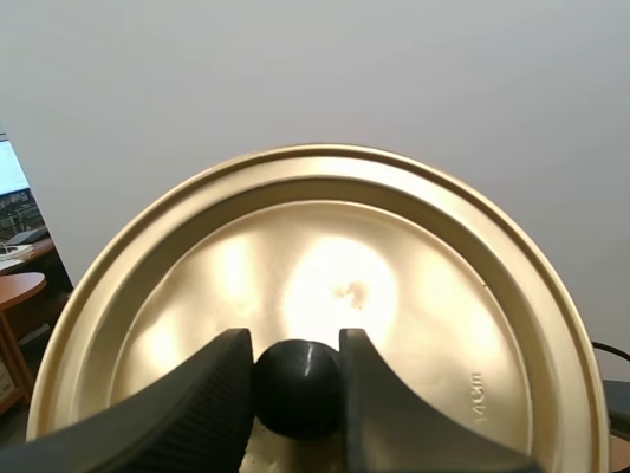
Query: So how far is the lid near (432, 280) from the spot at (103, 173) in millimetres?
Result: 574 mm.
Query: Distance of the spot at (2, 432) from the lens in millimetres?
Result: 2241 mm.
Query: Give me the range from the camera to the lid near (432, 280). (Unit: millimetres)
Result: 149 mm.
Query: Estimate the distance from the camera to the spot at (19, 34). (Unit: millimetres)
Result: 567 mm.
